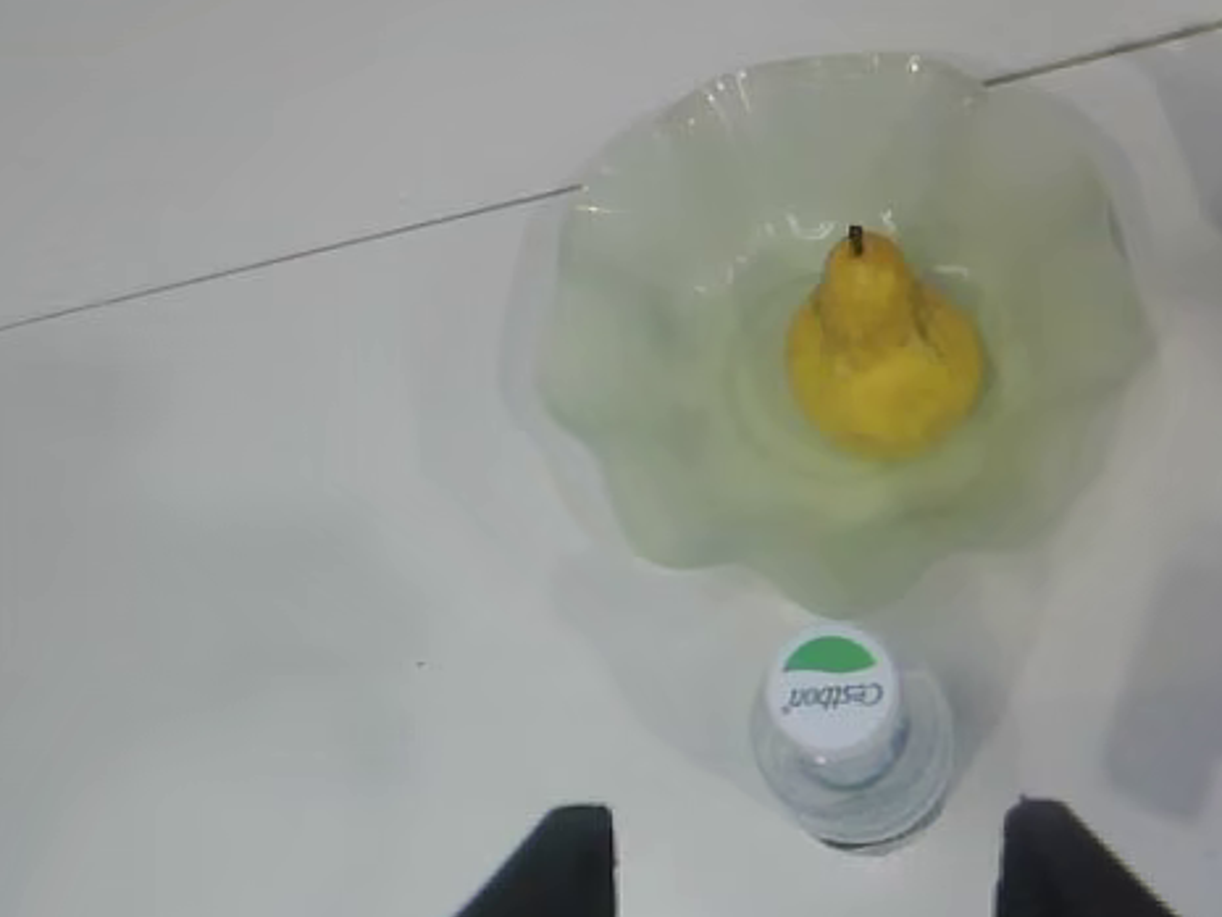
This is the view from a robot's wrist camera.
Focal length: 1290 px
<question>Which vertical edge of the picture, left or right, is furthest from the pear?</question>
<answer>left</answer>
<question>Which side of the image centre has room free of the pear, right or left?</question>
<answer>left</answer>
